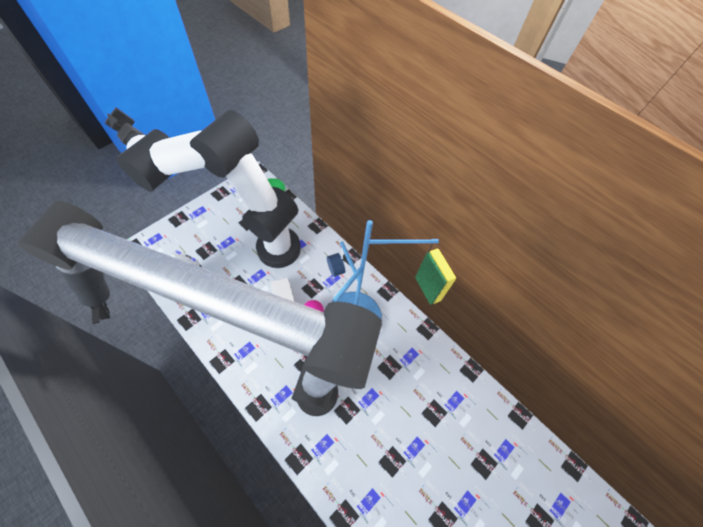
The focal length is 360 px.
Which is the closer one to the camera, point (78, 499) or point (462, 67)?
point (78, 499)

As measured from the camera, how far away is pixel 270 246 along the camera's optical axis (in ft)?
3.303

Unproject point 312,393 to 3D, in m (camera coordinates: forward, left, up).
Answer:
(0.703, 0.076, -0.251)

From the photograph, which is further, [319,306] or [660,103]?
[660,103]

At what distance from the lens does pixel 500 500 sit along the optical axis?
0.816m

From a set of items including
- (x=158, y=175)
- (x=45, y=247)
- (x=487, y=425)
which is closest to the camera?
(x=45, y=247)

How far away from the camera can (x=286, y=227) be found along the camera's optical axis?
97.8 centimetres

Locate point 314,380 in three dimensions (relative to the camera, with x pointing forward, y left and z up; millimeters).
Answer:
(602, 62, -194)

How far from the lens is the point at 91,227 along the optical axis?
59.3 cm

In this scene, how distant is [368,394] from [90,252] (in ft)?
2.172

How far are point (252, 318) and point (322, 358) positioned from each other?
11.2cm

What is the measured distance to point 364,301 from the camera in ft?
3.325

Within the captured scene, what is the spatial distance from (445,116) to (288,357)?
0.711 metres

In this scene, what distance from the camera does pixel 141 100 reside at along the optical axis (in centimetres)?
189.0

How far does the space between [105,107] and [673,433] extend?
2.520m

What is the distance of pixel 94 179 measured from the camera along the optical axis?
230.7 centimetres

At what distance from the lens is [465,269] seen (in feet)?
3.858

